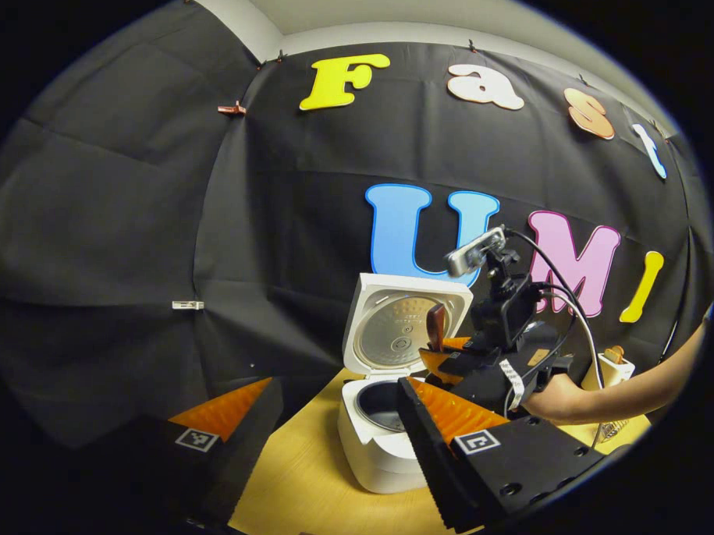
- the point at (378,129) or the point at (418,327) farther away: point at (378,129)
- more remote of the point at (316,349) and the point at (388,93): point at (316,349)
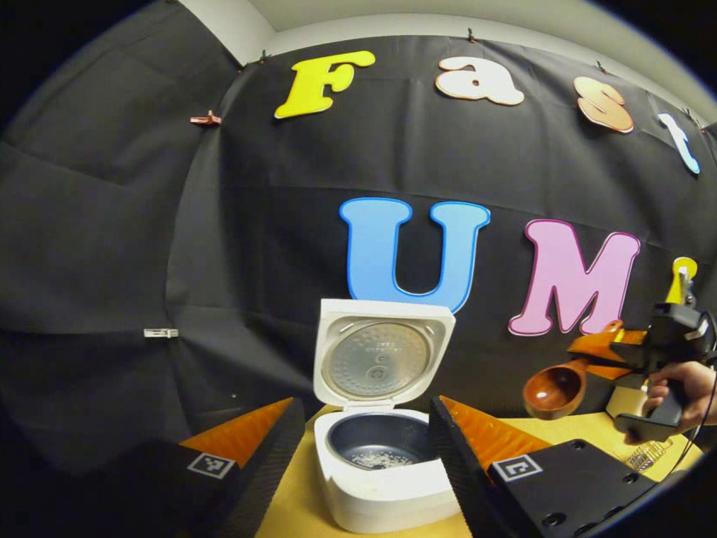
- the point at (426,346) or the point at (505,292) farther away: point at (505,292)
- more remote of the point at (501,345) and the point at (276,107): point at (276,107)
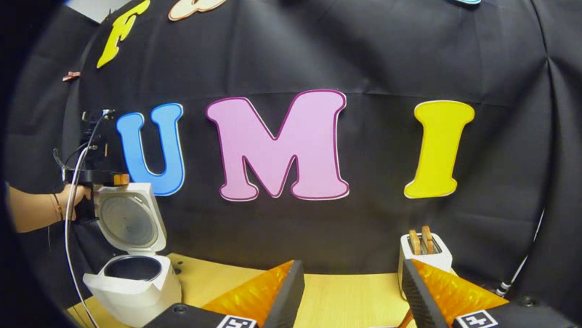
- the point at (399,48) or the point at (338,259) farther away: point at (338,259)
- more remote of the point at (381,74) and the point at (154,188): point at (154,188)
